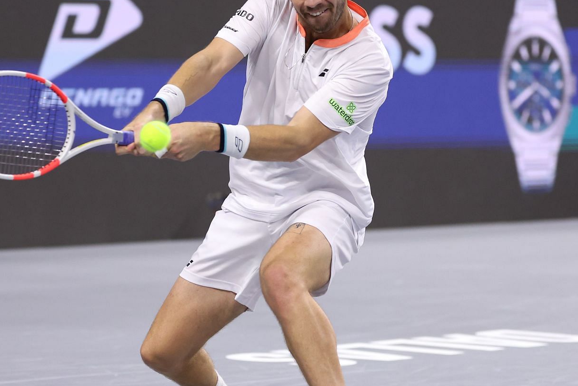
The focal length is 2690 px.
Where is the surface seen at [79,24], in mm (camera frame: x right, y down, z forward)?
(-1595, -1283, 20520)

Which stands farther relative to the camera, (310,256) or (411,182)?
(411,182)

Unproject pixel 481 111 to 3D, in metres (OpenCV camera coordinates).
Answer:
(1.72, -0.73, 24.16)

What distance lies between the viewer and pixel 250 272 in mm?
7784

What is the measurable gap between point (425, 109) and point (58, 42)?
4.35 m

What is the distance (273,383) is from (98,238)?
1104cm

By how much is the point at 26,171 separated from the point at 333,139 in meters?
10.8

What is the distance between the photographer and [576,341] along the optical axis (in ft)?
38.8

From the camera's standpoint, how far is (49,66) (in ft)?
66.8

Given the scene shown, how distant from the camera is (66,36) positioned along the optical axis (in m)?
20.5

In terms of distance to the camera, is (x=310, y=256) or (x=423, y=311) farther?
(x=423, y=311)

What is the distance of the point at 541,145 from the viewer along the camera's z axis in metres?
24.8

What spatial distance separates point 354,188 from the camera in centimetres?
773

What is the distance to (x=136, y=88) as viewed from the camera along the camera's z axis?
2101cm

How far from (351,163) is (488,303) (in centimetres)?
658

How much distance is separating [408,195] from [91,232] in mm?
3735

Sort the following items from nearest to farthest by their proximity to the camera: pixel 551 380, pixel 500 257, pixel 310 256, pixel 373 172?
pixel 310 256, pixel 551 380, pixel 500 257, pixel 373 172

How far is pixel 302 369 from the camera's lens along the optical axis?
278 inches

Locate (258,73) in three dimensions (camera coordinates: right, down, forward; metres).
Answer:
(-0.09, -0.36, 8.07)

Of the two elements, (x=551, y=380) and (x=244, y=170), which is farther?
(x=551, y=380)

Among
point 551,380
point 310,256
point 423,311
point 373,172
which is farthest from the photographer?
point 373,172

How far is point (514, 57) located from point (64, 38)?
5.57m

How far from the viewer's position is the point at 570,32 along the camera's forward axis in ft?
82.1
